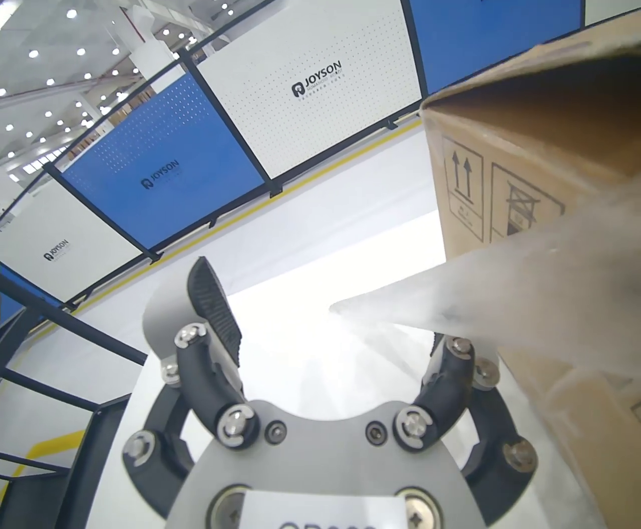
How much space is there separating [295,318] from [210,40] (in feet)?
6.746

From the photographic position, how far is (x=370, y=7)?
148.1 cm

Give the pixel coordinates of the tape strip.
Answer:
[465, 295]

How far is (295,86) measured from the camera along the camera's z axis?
1.721m

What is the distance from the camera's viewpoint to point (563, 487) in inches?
4.45

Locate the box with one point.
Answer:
[521,165]

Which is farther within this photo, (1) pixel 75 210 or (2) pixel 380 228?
(1) pixel 75 210

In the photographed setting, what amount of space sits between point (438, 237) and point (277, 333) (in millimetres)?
218

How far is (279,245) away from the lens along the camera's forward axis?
5.282 feet

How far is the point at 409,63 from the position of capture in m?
1.736

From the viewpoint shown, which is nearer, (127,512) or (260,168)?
(127,512)

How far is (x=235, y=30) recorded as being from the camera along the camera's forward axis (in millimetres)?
1491

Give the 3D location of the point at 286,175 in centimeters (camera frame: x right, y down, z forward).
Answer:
(-36.1, -81.1, 215.6)

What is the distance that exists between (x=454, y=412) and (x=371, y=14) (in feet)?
7.468

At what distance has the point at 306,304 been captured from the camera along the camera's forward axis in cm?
29.4

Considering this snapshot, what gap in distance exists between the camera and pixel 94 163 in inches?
70.72

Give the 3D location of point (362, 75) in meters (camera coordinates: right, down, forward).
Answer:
(0.268, -1.423, 1.746)

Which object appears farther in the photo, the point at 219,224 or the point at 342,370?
the point at 219,224

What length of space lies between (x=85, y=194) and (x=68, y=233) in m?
0.381
